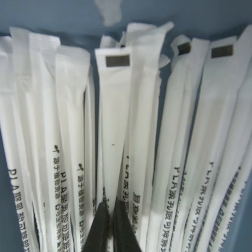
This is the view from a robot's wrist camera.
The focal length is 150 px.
> Which direction and how far sideways to align the fingertips with the straw near (113, 112), in centimetres?
right: 0.2 centimeters
> Please tell me how far I should go up or down in the end effector's frame to center on the straw near (113, 112). Report lengths in centimetres.
up: 5.9 centimeters
> How far ahead, along the approach direction, is the straw near (113, 112) from the gripper fingers, in centimetres?
1.2 centimeters
